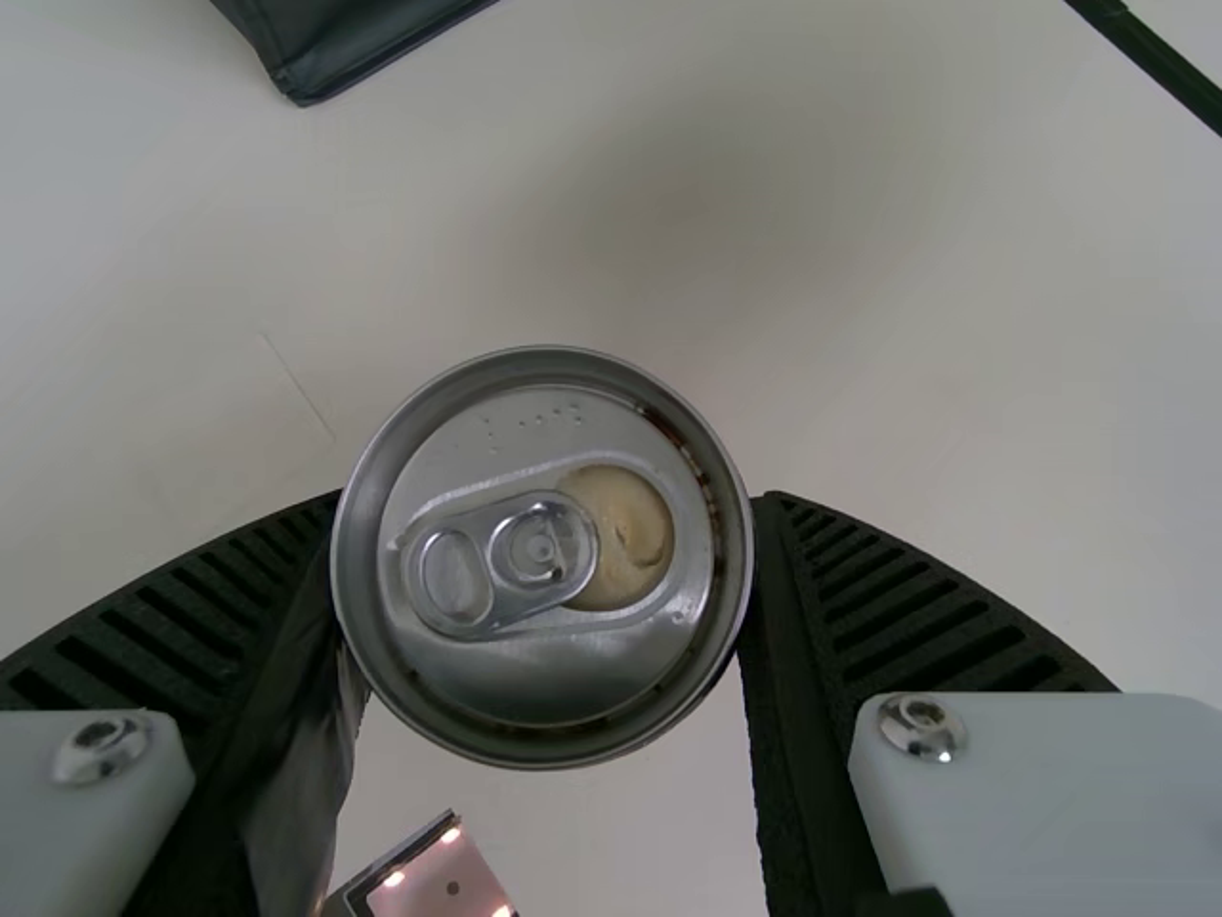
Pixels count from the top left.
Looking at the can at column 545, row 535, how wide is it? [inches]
2.3 in
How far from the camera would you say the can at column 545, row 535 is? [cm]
9.7 cm
